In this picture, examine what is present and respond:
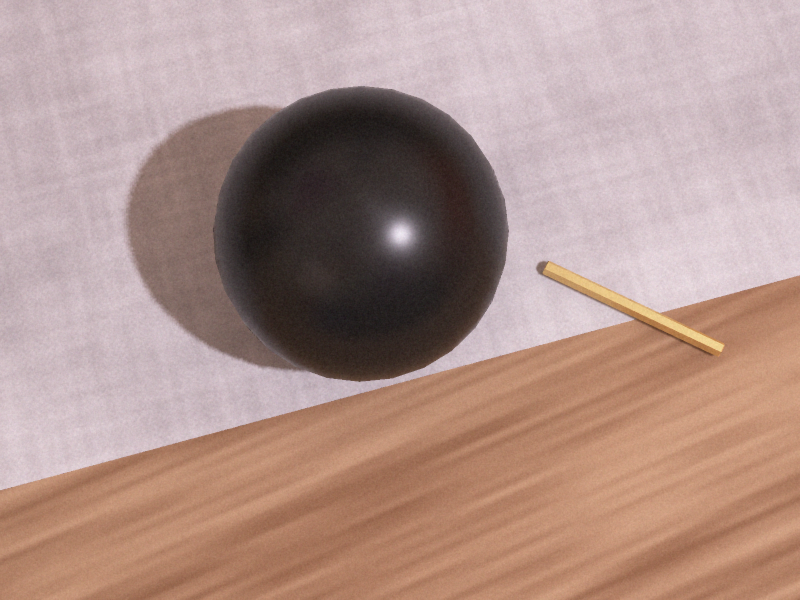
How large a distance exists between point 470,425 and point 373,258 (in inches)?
2.83

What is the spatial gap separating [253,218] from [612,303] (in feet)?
0.329

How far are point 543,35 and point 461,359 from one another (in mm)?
91

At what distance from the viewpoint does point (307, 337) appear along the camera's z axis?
0.252m

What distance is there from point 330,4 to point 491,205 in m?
0.098

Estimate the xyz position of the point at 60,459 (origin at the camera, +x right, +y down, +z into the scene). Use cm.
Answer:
(-8.4, 3.9, 29.6)

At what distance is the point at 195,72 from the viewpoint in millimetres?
320

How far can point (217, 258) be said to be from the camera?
0.870 feet

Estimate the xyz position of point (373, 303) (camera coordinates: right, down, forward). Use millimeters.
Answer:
(-5, 1, 245)

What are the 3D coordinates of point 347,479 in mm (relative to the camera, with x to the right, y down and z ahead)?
(-13, 44, 294)

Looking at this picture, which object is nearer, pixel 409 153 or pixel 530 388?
pixel 409 153

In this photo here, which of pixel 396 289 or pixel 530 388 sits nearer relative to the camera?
pixel 396 289

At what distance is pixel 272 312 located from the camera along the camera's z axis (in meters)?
0.252

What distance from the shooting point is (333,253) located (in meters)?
0.241

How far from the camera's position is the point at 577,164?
0.313 meters

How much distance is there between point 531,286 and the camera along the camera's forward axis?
1.001ft

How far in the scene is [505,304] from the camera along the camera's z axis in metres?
0.304

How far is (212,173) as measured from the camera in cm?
31.3

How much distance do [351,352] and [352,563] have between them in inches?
2.51

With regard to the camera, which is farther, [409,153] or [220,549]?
[220,549]

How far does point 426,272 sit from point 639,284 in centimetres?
8.2
